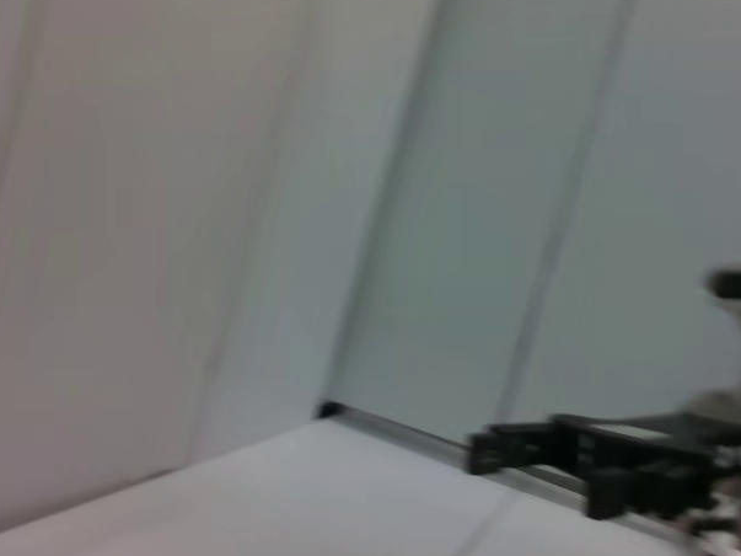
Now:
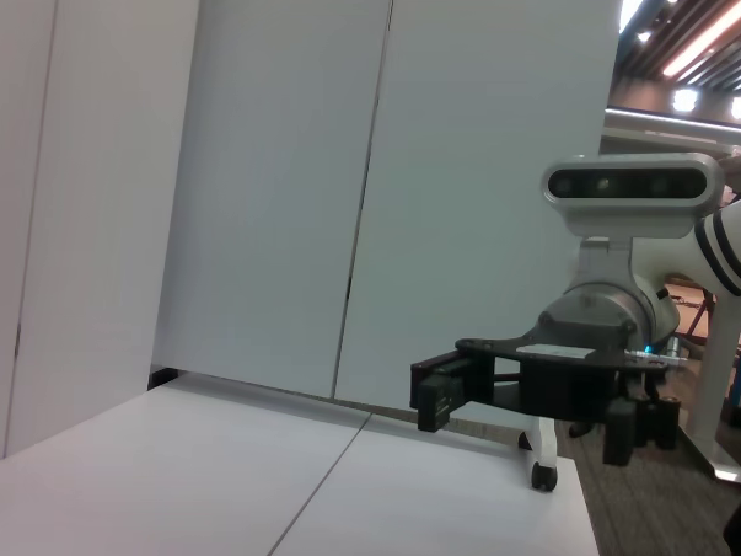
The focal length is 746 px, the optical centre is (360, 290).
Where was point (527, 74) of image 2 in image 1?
[736, 140]
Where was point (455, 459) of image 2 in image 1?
[622, 538]
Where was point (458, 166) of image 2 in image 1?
[651, 230]
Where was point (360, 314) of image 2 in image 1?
[530, 372]
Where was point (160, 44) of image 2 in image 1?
[363, 98]
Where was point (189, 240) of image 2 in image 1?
[368, 282]
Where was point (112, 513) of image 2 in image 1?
[279, 536]
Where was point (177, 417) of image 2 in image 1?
[340, 452]
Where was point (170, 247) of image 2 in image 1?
[349, 287]
